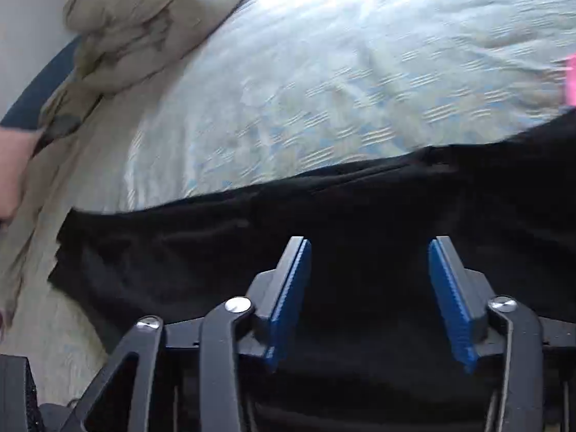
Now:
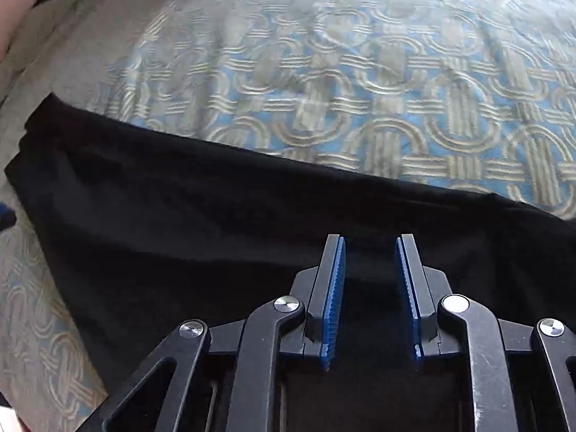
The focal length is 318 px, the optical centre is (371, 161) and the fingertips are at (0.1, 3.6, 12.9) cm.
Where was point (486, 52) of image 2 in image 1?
[361, 62]
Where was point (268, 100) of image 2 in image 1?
[218, 159]
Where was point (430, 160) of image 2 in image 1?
[321, 152]
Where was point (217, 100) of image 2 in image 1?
[187, 173]
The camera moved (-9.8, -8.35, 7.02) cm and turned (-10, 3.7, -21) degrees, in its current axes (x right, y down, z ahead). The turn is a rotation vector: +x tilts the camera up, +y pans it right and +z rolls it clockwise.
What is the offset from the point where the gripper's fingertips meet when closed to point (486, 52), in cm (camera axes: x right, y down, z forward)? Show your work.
Match in image 1: (361, 62)
Lens distortion: too large to triangulate
Depth by eye ≈ 30.6 cm
Right of the camera ≈ 12.2 cm
Down from the camera ≈ -11.5 cm
Offset = (right, down, depth) - fingertips = (12.2, -11.5, 30.6) - (0.1, 3.6, 12.9) = (12.1, -15.1, 17.7) cm
Between the fingers? no
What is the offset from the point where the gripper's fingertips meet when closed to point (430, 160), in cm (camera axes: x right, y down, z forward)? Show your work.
Match in image 1: (321, 152)
Lens distortion: small
Without the rotation = (321, 152) rotated by (10, -3.7, 21) degrees = (316, 74)
Parallax in x = 316 - 430 = -114 px
Pixels from centre = 316 - 371 = -55 px
Depth = (focal length * move right - pixels from centre * move ahead) / parallax = (318 * (-9.8) - (-55) * 7.02) / (-114) = (-3116.4 - (-386.1)) / (-114) = -2730.3 / (-114) = 24.0 cm
Right of the camera = (x - centre x) * depth / focal length = (430 - 371) * 24.0 / 318 = 4.5 cm
Down from the camera = (y - centre y) * depth / focal length = (160 - 161) * 24.0 / 318 = -0.1 cm
Offset = (right, down, depth) - fingertips = (4.5, -0.1, 24.0) - (0.1, 3.6, 12.9) = (4.4, -3.7, 11.1) cm
Between the fingers? no
